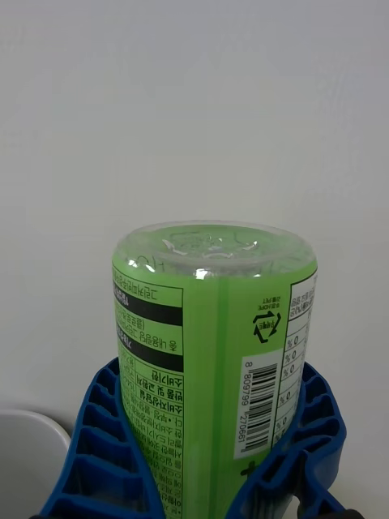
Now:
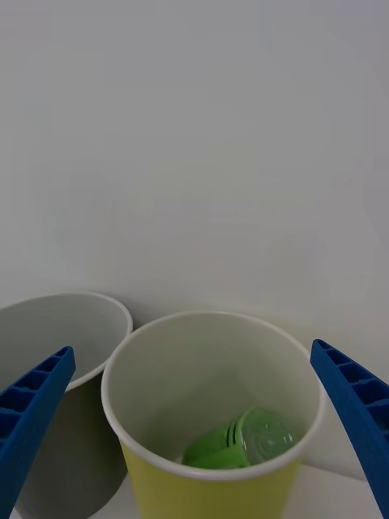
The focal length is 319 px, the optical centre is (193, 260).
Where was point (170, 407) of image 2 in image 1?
out of view
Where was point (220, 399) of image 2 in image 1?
out of view
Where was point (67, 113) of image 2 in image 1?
out of view
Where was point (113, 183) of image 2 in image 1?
[39, 268]
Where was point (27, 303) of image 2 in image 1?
out of view
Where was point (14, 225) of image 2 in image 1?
out of view
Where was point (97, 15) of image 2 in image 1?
out of view
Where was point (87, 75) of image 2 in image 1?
out of view
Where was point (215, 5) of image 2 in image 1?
out of view
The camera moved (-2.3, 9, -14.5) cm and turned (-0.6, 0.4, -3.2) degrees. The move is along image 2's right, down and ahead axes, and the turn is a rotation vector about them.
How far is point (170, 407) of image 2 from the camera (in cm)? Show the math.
Same point in image 1: out of view, so can't triangulate
Estimated depth ≈ 40.8 cm
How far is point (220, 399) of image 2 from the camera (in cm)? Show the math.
Same point in image 1: out of view, so can't triangulate
Estimated depth ≈ 42.1 cm
